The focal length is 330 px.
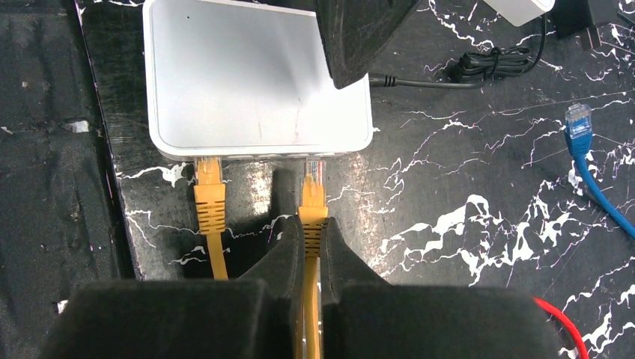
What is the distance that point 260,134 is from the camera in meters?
0.14

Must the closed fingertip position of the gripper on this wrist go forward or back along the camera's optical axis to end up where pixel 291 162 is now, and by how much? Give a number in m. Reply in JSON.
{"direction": "forward", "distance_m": 0.024}

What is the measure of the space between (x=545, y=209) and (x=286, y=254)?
0.24 m

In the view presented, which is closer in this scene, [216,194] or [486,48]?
[216,194]

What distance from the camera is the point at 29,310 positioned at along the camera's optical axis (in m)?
0.13

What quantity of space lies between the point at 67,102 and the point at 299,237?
119 mm

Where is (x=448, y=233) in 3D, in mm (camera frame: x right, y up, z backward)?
(84, -33, -210)

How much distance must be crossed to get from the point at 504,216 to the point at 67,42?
272 mm

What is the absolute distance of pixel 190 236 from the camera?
0.501 ft

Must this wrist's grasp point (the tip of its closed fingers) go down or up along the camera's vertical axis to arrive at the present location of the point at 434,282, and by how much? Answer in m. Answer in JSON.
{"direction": "down", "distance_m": 0.045}

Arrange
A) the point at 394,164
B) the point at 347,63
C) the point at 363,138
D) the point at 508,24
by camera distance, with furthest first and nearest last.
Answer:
1. the point at 508,24
2. the point at 394,164
3. the point at 363,138
4. the point at 347,63

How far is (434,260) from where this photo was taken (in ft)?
0.67

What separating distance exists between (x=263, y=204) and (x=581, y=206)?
263 millimetres

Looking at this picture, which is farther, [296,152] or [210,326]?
[296,152]

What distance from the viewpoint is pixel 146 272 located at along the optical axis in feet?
0.48

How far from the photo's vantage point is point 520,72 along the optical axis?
23.9 centimetres

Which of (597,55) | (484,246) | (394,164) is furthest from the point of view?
(597,55)

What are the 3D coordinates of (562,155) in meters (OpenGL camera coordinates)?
(0.196, 0.022, -0.258)

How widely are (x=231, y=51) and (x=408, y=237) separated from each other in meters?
0.14

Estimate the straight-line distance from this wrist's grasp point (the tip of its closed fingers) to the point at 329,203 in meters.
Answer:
0.03

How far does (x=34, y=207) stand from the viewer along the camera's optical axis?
0.13 metres

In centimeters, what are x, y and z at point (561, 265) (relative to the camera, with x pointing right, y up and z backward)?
(18.9, -6.5, -25.0)

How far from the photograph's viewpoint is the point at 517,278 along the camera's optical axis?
9.11 inches

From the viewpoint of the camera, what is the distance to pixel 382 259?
0.19 meters

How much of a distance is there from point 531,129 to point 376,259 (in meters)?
0.16

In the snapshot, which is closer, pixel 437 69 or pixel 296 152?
pixel 296 152

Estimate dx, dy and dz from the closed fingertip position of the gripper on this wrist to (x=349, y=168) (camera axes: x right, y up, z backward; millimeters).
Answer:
(26, 26, -36)
